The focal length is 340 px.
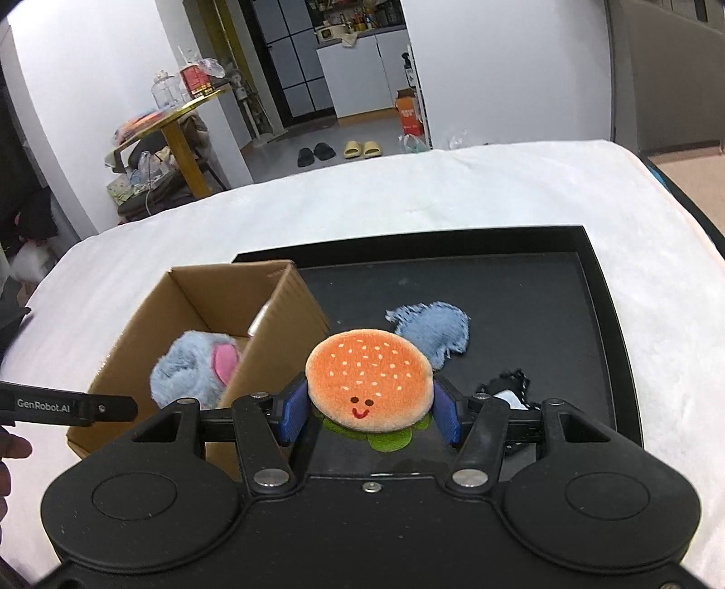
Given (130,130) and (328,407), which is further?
(130,130)

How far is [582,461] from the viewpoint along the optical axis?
54 mm

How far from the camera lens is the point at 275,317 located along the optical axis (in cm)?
21.4

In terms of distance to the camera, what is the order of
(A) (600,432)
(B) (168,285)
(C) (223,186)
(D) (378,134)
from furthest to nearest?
(D) (378,134)
(C) (223,186)
(B) (168,285)
(A) (600,432)

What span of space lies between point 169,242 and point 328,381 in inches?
26.24

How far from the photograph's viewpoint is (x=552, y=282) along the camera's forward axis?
286 millimetres

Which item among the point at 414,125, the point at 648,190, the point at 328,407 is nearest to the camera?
the point at 328,407

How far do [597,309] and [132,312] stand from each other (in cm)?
63.2

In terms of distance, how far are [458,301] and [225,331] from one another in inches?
9.19

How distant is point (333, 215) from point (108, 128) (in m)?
1.668

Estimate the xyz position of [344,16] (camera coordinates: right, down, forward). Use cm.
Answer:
(-21.6, -234.2, 207.6)

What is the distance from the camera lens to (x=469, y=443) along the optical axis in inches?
2.74

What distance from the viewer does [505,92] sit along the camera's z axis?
116.9 cm

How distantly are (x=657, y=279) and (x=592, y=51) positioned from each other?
1386mm

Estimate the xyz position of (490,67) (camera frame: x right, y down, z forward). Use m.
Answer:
(0.497, -0.963, 1.103)

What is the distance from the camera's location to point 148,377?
0.825ft

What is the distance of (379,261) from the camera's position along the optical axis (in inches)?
14.47

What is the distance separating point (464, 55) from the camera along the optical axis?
42.91 inches

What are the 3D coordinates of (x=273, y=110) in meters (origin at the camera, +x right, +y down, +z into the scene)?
(-0.936, -1.809, 2.807)

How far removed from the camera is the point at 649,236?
0.287 m

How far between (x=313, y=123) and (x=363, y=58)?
0.904m

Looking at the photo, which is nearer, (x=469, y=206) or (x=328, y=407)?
(x=328, y=407)

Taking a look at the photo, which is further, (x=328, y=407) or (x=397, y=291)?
(x=397, y=291)
